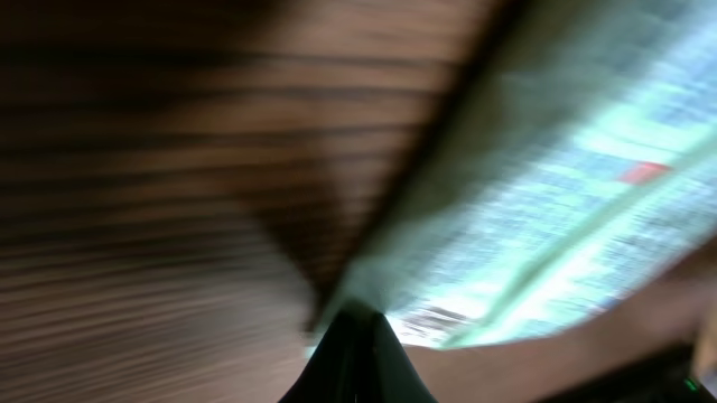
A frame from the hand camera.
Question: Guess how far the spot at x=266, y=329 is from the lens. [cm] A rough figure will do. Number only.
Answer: 10

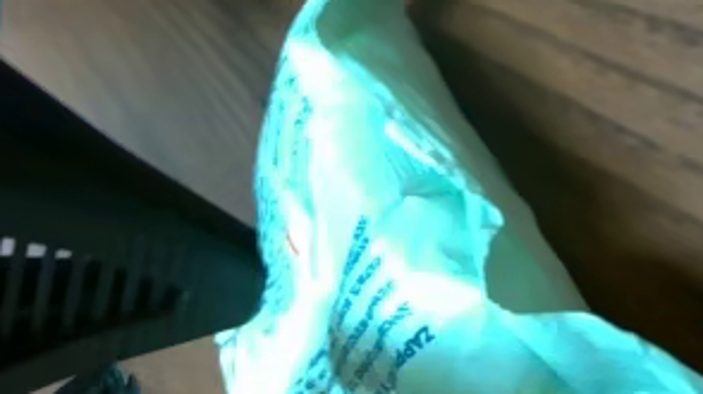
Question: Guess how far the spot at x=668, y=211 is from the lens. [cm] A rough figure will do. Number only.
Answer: 9

